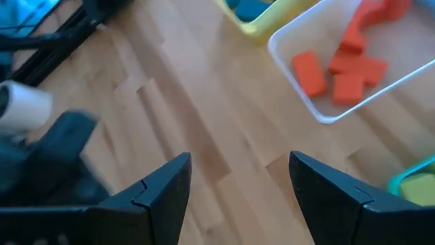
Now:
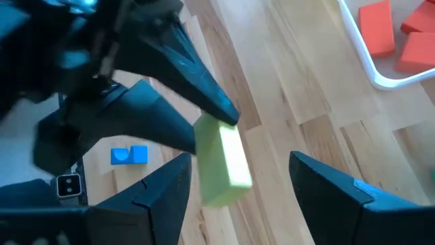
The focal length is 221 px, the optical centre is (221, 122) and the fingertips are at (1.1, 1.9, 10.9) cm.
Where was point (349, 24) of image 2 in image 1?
[286, 73]
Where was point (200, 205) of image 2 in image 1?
out of view
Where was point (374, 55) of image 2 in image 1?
[313, 95]
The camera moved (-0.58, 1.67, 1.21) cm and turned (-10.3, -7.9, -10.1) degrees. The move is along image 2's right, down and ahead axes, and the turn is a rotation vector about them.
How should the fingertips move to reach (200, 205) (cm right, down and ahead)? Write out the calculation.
Same point in image 1: out of view, so can't triangulate
Depth ≈ 34.3 cm
Right of the camera = (x - centre x) × depth / focal length = (200 - 221) × 34.3 / 221 = -3.3 cm
Down from the camera = (y - centre y) × depth / focal length = (205 - 122) × 34.3 / 221 = 12.9 cm
Offset = (right, down, depth) - fingertips = (-3.3, 12.9, 34.3) - (1.1, 1.9, 10.9) = (-4.4, 11.0, 23.4) cm
Between the fingers? no
